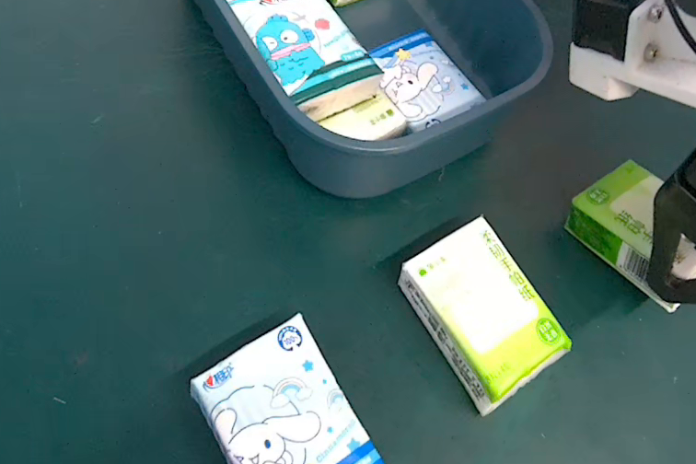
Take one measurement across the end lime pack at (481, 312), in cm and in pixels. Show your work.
Real size ≈ 5.1 cm
Edges: (438, 344), (528, 280)
Size in the image = √((528 − 438)² + (344 − 280)²) = 110 px
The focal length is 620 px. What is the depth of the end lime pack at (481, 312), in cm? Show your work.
Distance from the camera = focal length × real size ÷ size in the image = 620 × 5.1 ÷ 110 = 28.7 cm
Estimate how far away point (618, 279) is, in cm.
33.6
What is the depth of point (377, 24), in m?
0.400
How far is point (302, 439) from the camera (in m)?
0.242
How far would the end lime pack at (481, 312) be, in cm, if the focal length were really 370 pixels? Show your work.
Distance from the camera = focal length × real size ÷ size in the image = 370 × 5.1 ÷ 110 = 17.2 cm
